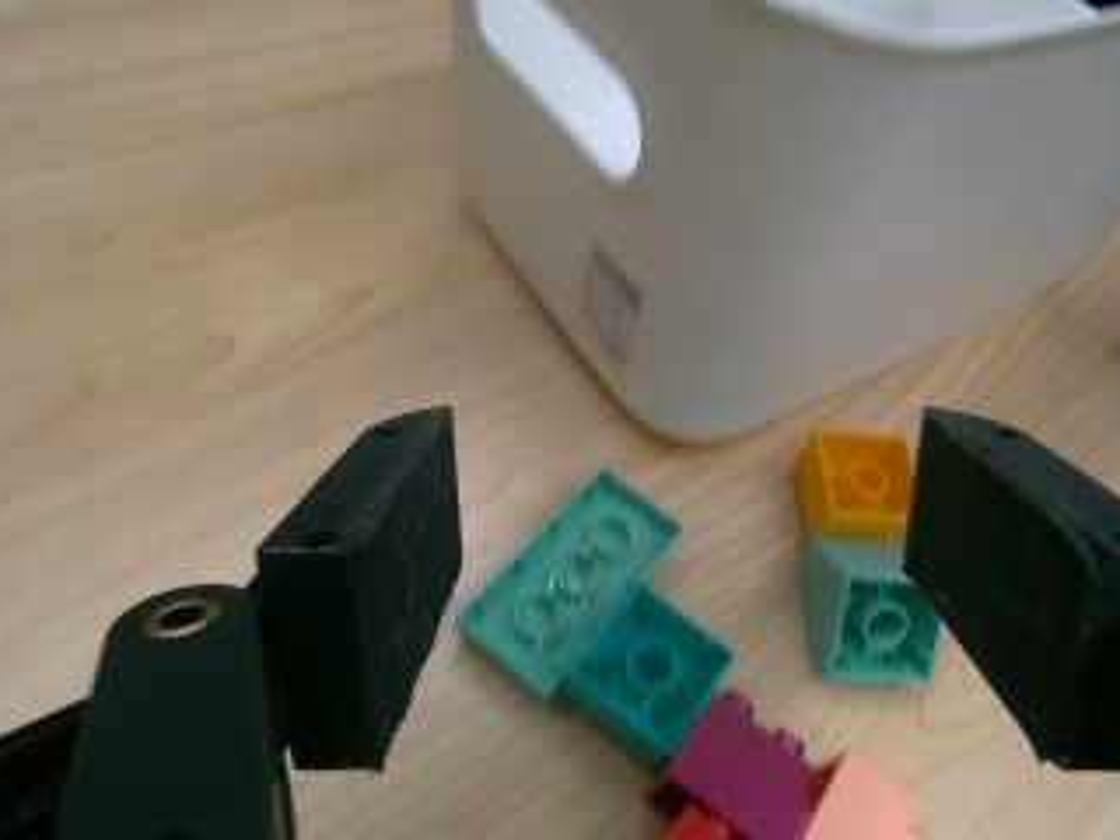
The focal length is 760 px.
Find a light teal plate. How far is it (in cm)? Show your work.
Location: (572, 579)
Opposite edges: (525, 544), (613, 614)
Apparent size = √((613 - 525)² + (614 - 544)²) = 112 px
True size ≈ 3.1 cm
Depth = focal length · true size / apparent size = 760 · 3.1 / 112 = 21.0 cm
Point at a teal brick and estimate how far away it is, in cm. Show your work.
Location: (652, 670)
Opposite edges: (609, 730), (691, 621)
Apparent size = √((691 - 609)² + (730 - 621)²) = 136 px
True size ≈ 3.4 cm
Depth = focal length · true size / apparent size = 760 · 3.4 / 136 = 19.0 cm
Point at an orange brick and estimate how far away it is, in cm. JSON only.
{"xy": [855, 481], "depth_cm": 24.3}
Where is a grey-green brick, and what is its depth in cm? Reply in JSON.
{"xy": [869, 610], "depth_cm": 21.0}
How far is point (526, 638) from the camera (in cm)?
20.0
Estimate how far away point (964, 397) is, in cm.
29.5
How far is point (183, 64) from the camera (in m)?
0.331
